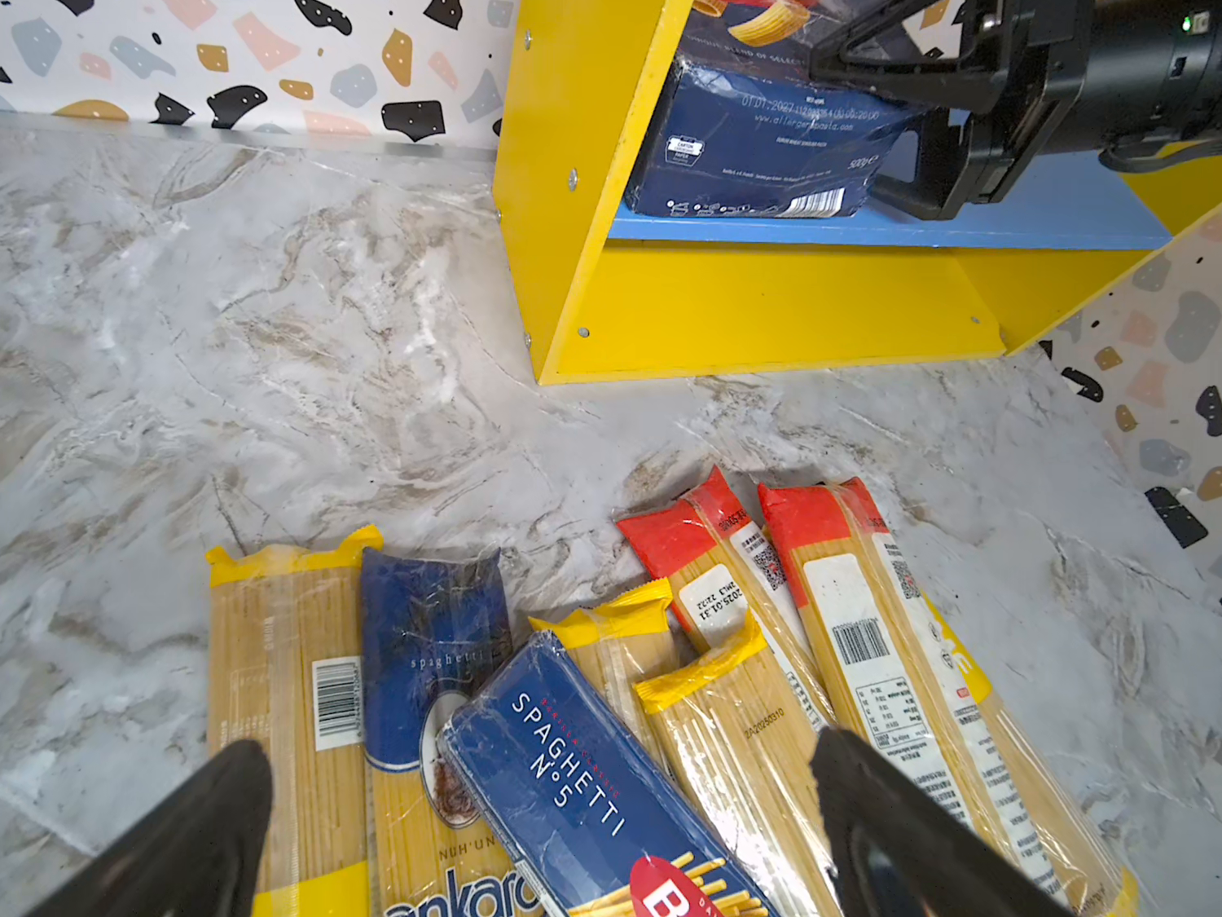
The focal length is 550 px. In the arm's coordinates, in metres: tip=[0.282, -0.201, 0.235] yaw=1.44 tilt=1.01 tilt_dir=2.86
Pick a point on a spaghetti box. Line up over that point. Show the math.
Spaghetti box: at (578, 789)
Where the gripper would land: (445, 797)
Gap right in the picture ≈ 0.056 m
Gap up in the picture ≈ 0.001 m
Picture right, in the arm's axes = (cos(yaw), sin(yaw)) = (cos(1.44), sin(1.44)) = (0.130, 0.991)
Picture up, in the arm's axes = (-sin(yaw), cos(yaw)) = (-0.991, 0.130)
Move = gap right · picture right + gap up · picture up = 0.056 · (0.130, 0.991) + 0.001 · (-0.991, 0.130) = (0.006, 0.056) m
Target = tip + move = (0.282, -0.201) + (0.006, 0.056) = (0.288, -0.145) m
Distance to move = √(0.006² + 0.056²) = 0.056 m
Lined up to begin with (within 0.02 m)? 0.056 ≥ 0.02, so no
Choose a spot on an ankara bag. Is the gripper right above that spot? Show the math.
Ankara bag: at (436, 663)
Where the gripper would land: (445, 797)
Gap right in the picture ≈ -0.009 m
Gap up in the picture ≈ 0.056 m
Picture right, in the arm's axes = (cos(yaw), sin(yaw)) = (cos(1.44), sin(1.44)) = (0.130, 0.991)
Picture up, in the arm's axes = (-sin(yaw), cos(yaw)) = (-0.991, 0.130)
Move = gap right · picture right + gap up · picture up = -0.009 · (0.130, 0.991) + 0.056 · (-0.991, 0.130) = (-0.057, -0.002) m
Target = tip + move = (0.282, -0.201) + (-0.057, -0.002) = (0.225, -0.203) m
Distance to move = √((-0.057)² + (-0.002)²) = 0.057 m
Lined up (within 0.02 m)? 0.057 ≥ 0.02, so no
